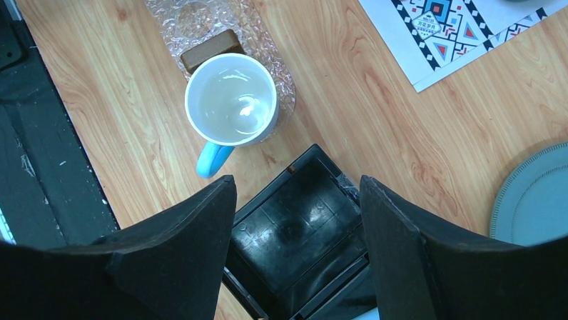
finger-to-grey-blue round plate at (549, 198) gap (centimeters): 37
